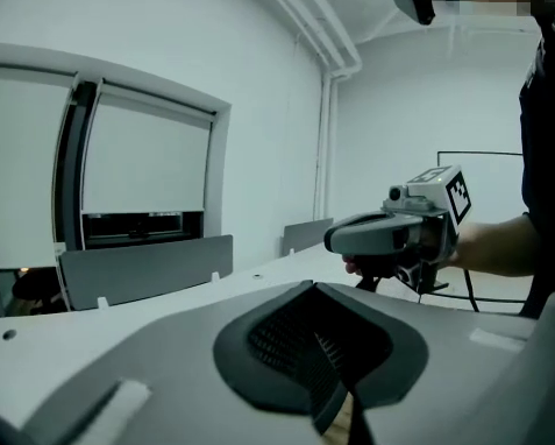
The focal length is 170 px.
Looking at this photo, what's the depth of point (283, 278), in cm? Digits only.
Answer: 105.9
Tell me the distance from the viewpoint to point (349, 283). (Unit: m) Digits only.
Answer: 0.970
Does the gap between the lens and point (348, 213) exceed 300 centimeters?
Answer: No.
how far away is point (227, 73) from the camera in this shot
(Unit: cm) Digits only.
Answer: 88.1
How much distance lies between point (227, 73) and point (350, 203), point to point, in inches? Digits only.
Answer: 66.9
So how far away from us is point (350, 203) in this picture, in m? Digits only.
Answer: 1.871
